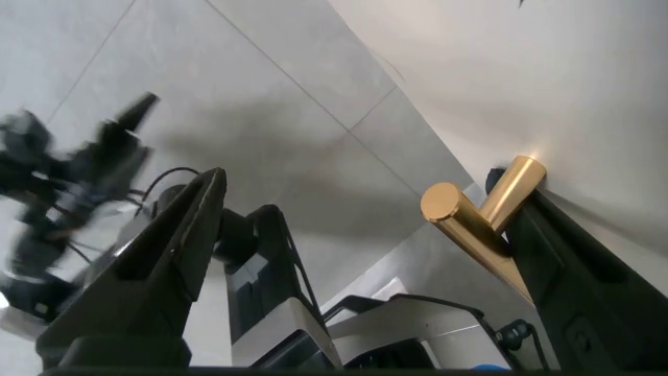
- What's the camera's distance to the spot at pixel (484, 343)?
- 49.0 centimetres
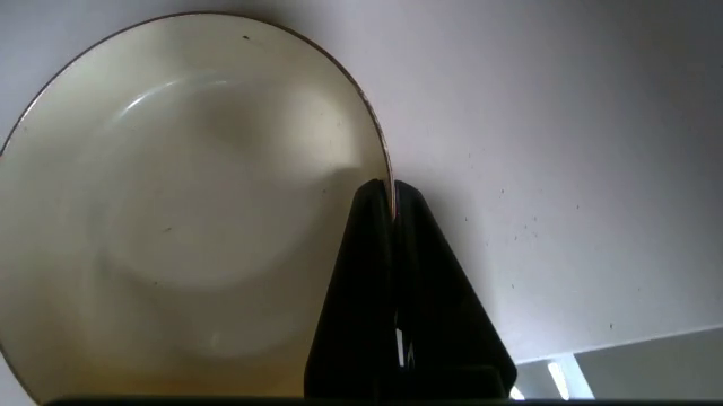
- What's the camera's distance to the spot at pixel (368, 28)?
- 18.1 centimetres
